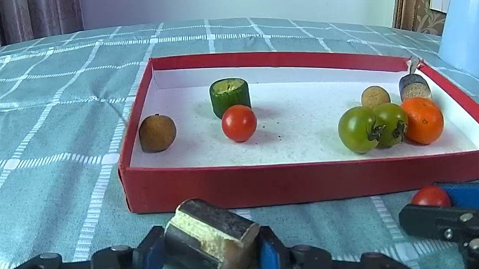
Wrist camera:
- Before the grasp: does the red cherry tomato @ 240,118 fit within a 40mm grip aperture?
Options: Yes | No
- Yes
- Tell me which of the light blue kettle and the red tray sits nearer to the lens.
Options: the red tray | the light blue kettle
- the red tray
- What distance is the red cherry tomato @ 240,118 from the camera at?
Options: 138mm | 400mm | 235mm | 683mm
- 235mm
